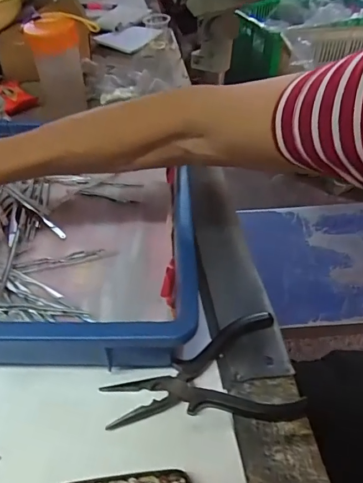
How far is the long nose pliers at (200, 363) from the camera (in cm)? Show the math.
Edge pixels: (105, 426), (303, 416)
True size across the view ~ 15.9 cm
Apparent size = sqrt((303 - 105)**2 + (426 - 416)**2) = 198 px
Focal length ~ 420 px
Depth = focal length * true size / apparent size = 420 * 15.9 / 198 = 33.7 cm
